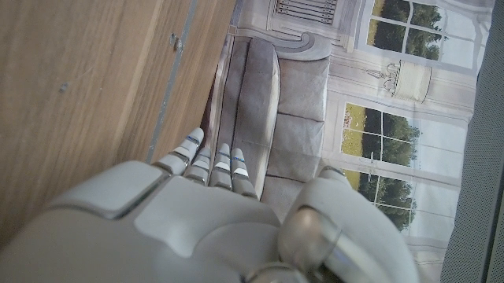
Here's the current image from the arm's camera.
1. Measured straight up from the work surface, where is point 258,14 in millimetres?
76mm
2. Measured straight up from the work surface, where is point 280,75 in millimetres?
188mm
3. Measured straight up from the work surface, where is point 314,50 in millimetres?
269mm
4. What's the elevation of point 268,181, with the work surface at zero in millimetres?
244mm
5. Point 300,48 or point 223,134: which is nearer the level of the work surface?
point 223,134
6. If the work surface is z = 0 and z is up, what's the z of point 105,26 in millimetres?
0mm
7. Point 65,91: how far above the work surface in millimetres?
0mm
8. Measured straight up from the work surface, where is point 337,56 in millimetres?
346mm
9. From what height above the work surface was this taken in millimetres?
127mm
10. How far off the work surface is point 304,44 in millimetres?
235mm
